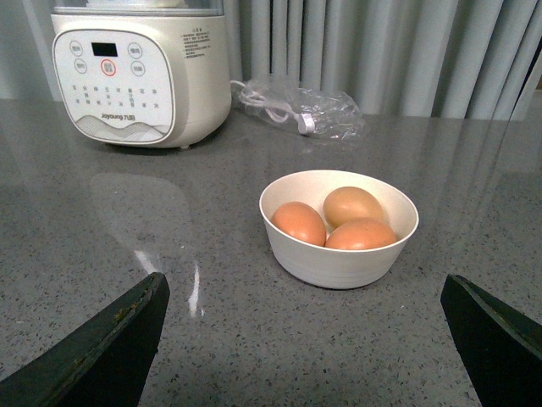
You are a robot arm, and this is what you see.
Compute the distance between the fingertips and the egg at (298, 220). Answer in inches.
5.9 inches
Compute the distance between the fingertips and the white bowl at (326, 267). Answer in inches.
5.0 inches
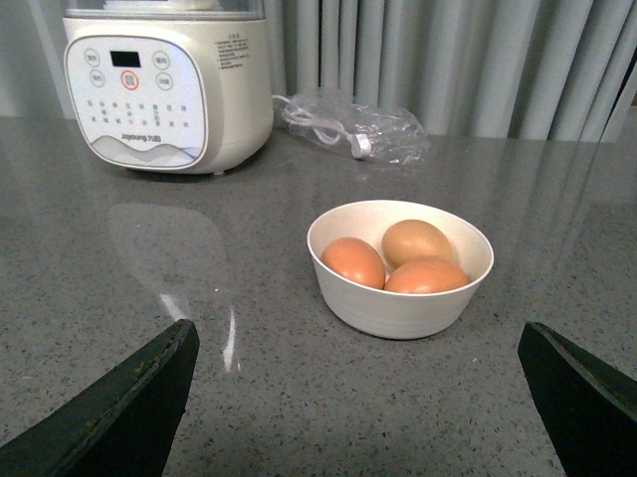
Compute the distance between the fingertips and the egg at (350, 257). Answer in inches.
6.0 inches
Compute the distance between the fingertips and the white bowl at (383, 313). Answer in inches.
5.0 inches
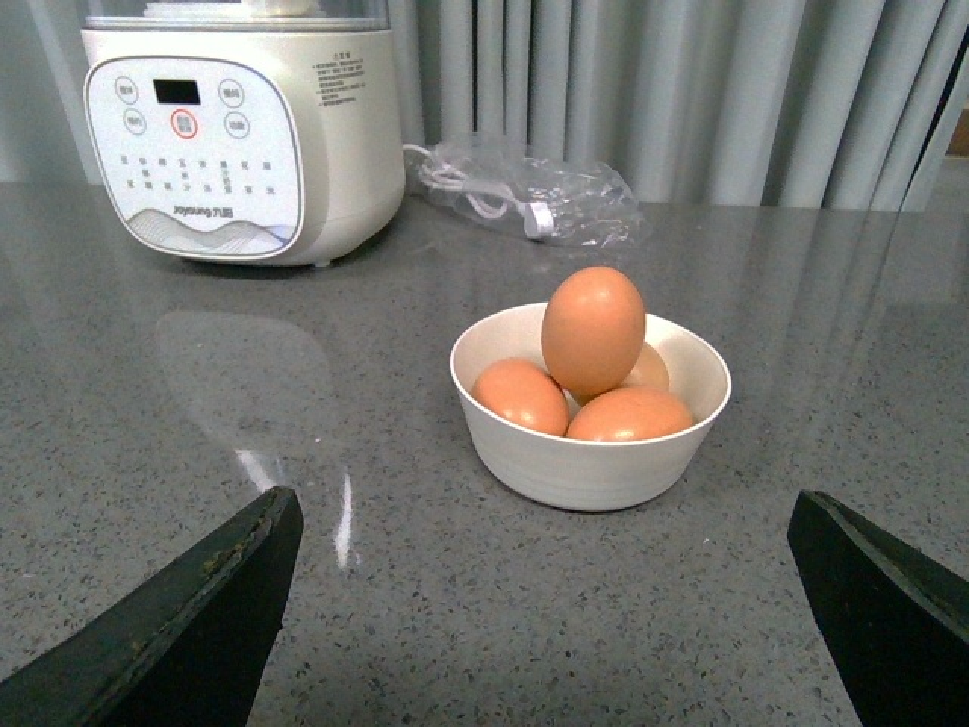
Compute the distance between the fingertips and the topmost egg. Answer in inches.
5.7 inches
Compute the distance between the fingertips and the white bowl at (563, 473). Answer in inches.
5.1 inches
